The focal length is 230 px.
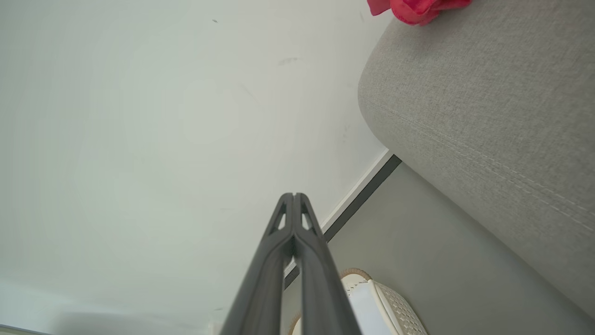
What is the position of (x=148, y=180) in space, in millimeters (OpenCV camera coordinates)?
(-384, -14, 582)

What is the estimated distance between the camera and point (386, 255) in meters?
0.600

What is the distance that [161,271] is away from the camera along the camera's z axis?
742mm

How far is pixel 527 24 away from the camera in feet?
0.504

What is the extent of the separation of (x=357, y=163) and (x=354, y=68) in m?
0.251

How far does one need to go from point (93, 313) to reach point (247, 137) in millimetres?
884

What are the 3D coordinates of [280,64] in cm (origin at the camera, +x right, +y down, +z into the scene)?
(-3.5, -26.8, 49.6)

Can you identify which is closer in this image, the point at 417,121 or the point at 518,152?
the point at 518,152

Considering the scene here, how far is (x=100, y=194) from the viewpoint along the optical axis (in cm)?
58.0

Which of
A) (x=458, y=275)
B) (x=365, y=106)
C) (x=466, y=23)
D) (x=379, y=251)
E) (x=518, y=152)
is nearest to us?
(x=518, y=152)

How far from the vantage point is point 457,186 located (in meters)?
0.227

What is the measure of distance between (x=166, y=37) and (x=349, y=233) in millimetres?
706

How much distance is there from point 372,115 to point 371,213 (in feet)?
1.354

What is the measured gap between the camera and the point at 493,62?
0.572 ft

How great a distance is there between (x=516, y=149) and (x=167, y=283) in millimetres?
938

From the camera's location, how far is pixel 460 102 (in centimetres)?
20.0

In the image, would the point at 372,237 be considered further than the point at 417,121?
Yes

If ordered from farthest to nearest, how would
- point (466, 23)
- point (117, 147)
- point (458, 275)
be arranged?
1. point (117, 147)
2. point (458, 275)
3. point (466, 23)

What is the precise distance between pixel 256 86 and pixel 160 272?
67.0cm

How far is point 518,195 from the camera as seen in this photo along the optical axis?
0.160 metres

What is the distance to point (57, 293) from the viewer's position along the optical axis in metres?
0.714

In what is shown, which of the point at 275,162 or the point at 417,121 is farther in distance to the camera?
the point at 275,162

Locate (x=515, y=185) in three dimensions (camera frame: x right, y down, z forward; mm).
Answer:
(163, 0, 160)
